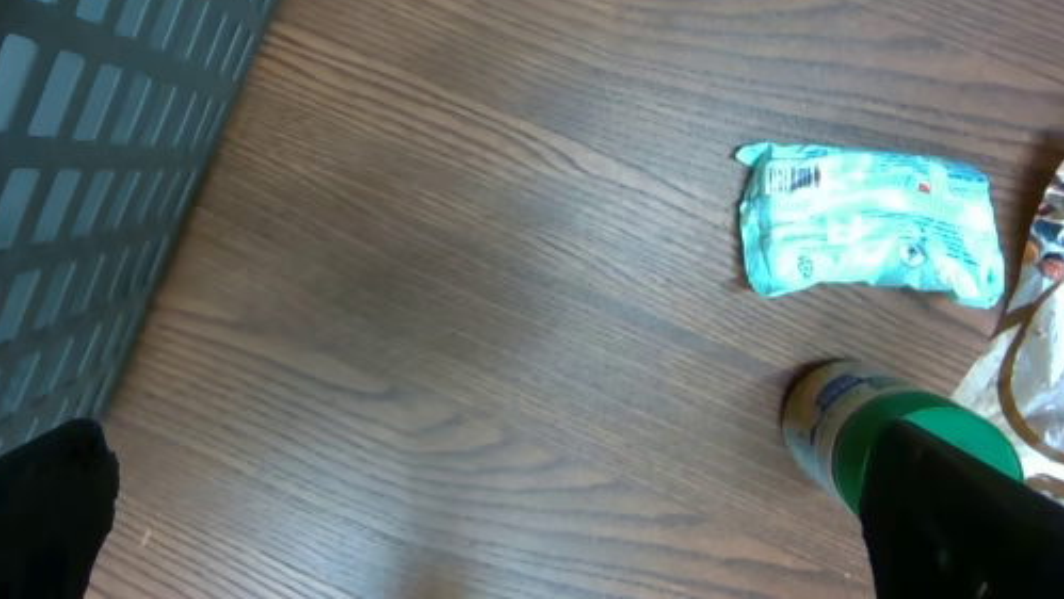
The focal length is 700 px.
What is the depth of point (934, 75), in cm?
36.2
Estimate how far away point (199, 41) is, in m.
0.280
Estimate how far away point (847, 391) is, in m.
0.326
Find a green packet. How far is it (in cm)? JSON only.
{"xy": [858, 216], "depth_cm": 33.9}
